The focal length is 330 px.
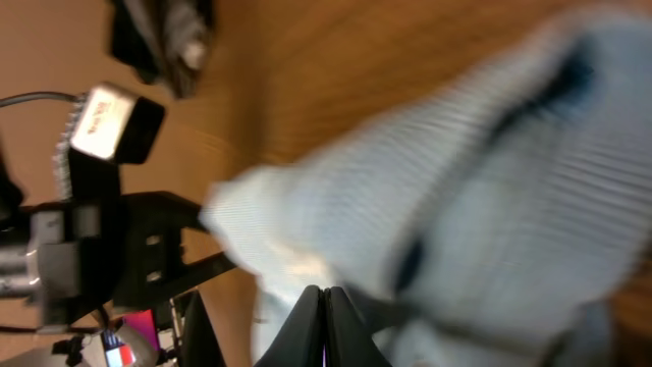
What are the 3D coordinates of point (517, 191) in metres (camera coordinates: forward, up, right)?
(0.080, -0.002, 0.047)

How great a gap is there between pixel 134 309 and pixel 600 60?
0.718 ft

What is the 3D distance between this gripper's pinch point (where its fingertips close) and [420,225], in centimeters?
3.8

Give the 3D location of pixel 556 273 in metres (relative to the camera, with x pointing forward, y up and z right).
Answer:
(0.074, -0.021, 0.053)

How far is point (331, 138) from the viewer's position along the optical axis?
0.152 metres

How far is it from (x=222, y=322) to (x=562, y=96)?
0.523 meters

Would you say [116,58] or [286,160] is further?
[116,58]

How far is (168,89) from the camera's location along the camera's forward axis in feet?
1.446

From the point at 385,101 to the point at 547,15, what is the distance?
0.178 ft

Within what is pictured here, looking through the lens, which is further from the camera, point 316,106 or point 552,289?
point 316,106

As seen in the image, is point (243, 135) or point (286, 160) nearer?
point (286, 160)

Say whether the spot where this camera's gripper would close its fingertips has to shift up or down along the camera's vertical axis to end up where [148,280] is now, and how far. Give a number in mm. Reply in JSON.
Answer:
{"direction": "down", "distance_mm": 21}

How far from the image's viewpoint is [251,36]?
0.224m

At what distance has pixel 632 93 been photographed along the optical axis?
0.196 ft

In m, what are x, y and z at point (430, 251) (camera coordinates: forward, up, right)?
(0.101, -0.021, 0.033)

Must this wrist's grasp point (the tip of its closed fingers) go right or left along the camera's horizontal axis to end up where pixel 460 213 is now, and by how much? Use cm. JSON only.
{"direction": "right", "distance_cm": 3.9}

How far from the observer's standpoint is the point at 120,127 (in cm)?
18.4

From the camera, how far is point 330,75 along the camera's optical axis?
0.475 feet

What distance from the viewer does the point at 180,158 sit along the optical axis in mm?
667

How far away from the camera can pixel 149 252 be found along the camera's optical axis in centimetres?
18.8

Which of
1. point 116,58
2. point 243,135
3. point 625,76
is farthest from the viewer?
point 116,58

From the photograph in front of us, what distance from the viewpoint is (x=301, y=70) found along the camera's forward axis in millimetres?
168

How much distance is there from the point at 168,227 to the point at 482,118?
0.575 ft

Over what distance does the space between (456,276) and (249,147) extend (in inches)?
7.90

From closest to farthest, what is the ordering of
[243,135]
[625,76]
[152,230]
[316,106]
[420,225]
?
[625,76] → [420,225] → [316,106] → [152,230] → [243,135]

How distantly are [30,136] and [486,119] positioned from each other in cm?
80.2

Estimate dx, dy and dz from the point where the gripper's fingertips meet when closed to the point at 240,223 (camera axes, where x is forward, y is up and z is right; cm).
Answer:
(7.3, 1.4, -4.1)
